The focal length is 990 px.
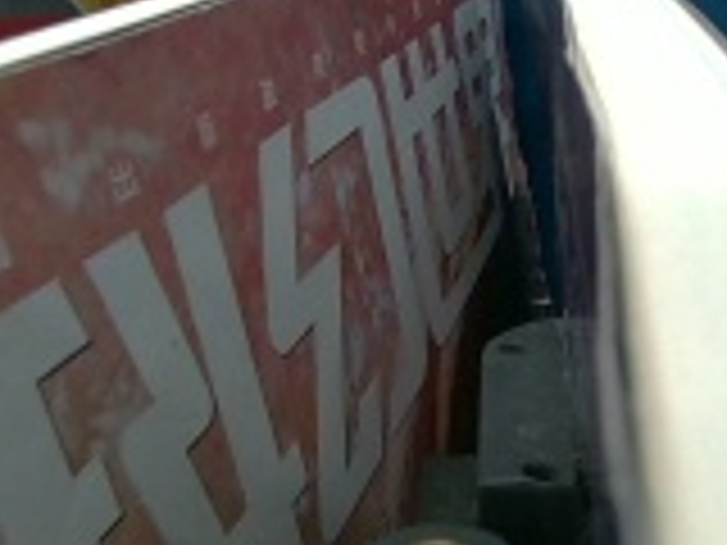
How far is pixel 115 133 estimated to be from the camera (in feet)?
0.246

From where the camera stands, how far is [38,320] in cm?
6.7

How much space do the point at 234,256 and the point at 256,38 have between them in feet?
0.070

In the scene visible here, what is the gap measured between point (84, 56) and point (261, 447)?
0.039m

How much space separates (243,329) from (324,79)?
34mm

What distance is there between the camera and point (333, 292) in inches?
4.40

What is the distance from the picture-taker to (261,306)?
0.095m

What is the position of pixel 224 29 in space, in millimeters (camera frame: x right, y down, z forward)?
(-12, -21, 91)

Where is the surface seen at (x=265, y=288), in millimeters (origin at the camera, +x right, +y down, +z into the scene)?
(-9, 2, 96)

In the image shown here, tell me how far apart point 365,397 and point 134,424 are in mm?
47

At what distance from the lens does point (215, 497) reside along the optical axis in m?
0.085

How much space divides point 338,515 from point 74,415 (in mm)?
39

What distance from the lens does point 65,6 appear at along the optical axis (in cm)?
20.9

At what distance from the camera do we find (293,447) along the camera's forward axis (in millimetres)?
99

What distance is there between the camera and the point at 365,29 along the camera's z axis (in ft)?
0.412

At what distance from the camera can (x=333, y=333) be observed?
111 millimetres

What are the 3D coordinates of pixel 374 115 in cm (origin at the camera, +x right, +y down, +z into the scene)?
(0.2, -2.0, 12.7)
